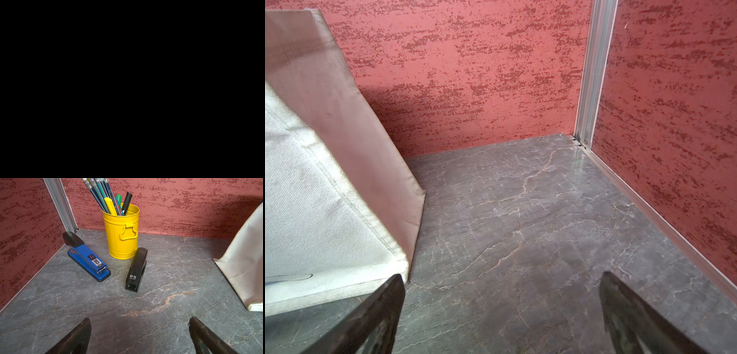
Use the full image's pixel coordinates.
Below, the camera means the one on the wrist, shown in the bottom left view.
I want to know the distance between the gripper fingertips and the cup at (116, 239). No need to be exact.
20 cm, roughly.

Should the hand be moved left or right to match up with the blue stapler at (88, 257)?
Left, no doubt.

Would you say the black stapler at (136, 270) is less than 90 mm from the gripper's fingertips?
No

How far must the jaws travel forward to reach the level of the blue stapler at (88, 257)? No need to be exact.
That'd be 15 cm.

